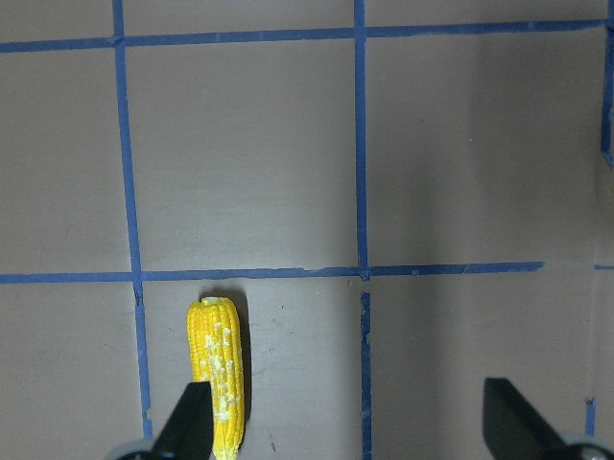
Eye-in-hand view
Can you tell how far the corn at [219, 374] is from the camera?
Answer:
16.7 in
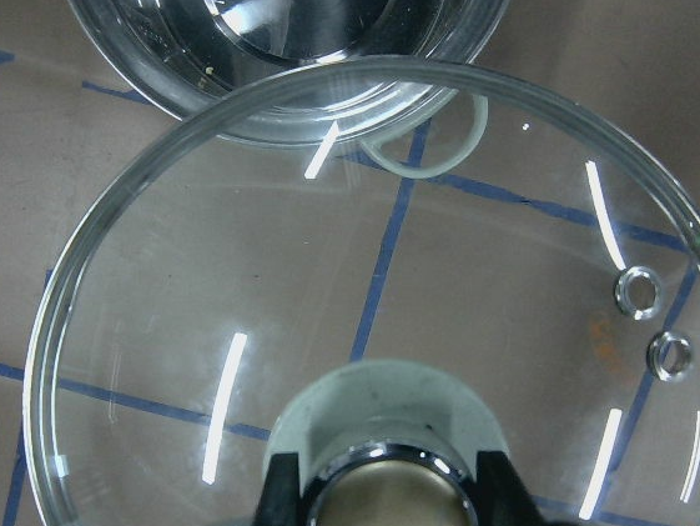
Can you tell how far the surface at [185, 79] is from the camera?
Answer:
12.3 in
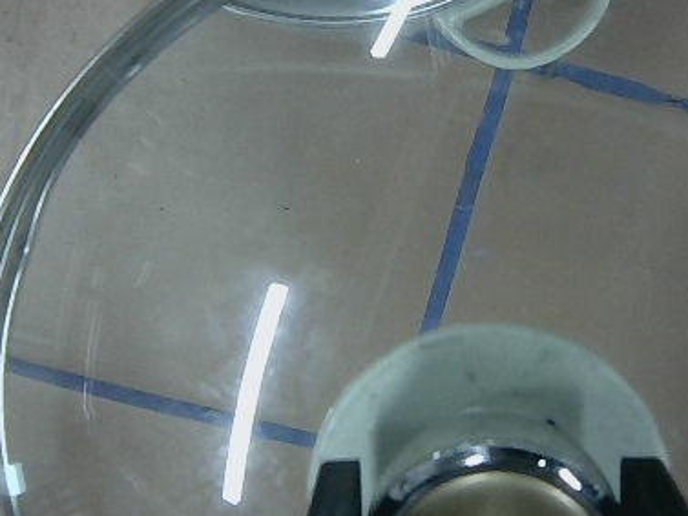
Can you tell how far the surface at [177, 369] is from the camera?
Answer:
17.3 in
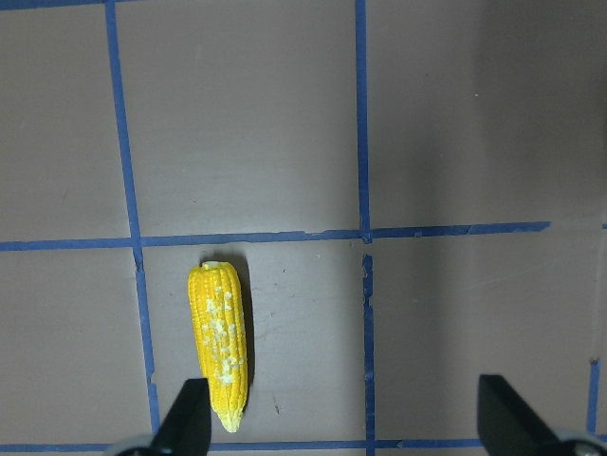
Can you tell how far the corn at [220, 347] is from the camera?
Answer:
16.5 in
